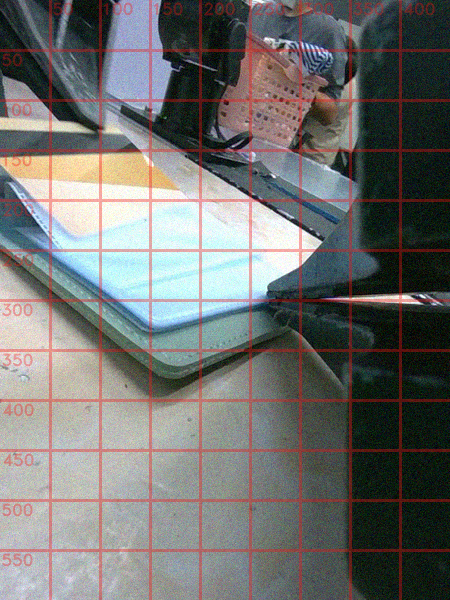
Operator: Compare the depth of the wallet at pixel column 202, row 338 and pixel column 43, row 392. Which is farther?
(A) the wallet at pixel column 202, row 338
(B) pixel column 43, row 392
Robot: A
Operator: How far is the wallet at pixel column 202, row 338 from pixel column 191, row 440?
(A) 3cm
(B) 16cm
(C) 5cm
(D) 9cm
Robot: A
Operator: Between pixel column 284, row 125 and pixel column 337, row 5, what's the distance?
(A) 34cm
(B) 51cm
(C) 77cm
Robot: A
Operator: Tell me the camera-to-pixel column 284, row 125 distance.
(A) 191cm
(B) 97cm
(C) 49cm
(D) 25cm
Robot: B
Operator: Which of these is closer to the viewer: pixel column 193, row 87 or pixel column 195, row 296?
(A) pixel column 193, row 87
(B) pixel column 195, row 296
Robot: B
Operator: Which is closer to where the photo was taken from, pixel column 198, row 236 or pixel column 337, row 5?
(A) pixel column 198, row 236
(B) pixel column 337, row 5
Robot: A
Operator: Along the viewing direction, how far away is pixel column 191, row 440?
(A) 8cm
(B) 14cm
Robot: A
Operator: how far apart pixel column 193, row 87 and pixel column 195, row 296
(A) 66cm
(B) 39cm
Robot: B
